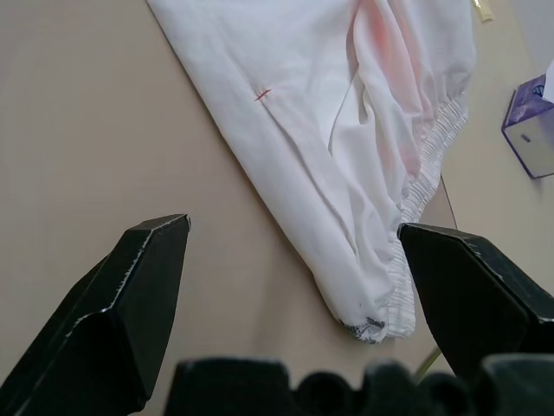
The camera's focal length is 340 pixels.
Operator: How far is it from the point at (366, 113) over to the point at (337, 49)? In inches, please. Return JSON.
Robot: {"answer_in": 2.2}
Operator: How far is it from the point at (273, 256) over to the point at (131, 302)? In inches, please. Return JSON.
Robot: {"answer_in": 5.5}
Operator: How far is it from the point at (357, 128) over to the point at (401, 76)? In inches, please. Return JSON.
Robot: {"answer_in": 2.8}
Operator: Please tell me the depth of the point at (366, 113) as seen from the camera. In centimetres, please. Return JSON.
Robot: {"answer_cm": 25.3}
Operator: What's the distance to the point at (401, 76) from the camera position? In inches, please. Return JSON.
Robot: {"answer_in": 10.7}
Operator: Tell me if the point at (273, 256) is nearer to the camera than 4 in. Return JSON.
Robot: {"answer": false}
